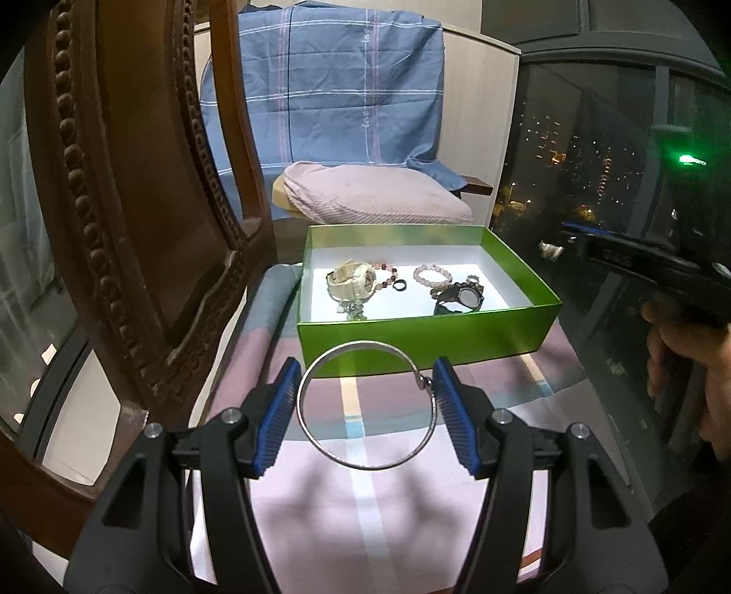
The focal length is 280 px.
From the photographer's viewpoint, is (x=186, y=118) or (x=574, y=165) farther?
(x=574, y=165)

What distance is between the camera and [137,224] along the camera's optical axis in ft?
0.406

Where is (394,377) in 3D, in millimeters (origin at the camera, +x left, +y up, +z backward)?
(-29, -85, -267)

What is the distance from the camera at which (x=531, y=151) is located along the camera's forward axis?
3.059 feet

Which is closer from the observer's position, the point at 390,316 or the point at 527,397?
the point at 527,397

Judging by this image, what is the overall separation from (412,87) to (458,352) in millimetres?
1019

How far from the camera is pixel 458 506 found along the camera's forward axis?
0.520ft

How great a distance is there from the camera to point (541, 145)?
864 millimetres

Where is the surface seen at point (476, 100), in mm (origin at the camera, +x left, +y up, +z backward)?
(-466, 794, -911)

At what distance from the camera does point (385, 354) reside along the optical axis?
25.1 centimetres

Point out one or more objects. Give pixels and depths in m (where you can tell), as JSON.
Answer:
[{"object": "silver bangle", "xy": [365, 405]}, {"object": "green box", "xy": [429, 329], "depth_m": 0.239}]

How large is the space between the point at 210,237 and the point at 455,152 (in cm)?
111.7

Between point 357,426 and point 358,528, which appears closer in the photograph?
point 358,528

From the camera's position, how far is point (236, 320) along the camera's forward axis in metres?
0.250

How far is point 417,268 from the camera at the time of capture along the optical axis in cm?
41.9

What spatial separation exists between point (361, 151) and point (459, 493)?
105.3 centimetres

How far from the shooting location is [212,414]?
17.5cm

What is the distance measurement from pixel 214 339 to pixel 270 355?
0.084 meters
